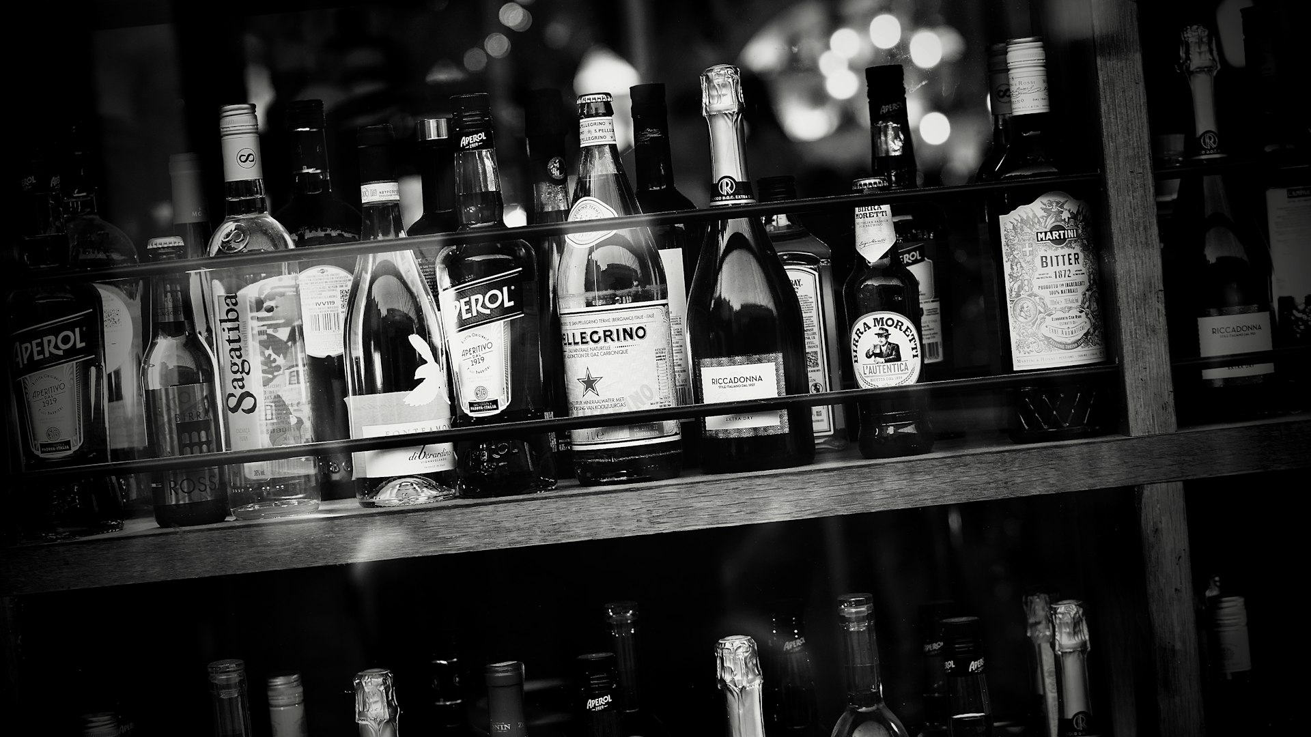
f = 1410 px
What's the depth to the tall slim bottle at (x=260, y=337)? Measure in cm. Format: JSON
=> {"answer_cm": 105.2}
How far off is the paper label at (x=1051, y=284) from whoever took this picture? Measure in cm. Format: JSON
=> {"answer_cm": 103.4}
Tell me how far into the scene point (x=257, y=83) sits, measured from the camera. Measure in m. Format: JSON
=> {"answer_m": 1.195}
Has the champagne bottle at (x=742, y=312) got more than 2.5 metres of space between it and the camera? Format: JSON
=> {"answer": false}
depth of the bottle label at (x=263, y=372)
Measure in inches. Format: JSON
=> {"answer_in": 41.3}
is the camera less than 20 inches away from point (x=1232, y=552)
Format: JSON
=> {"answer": false}
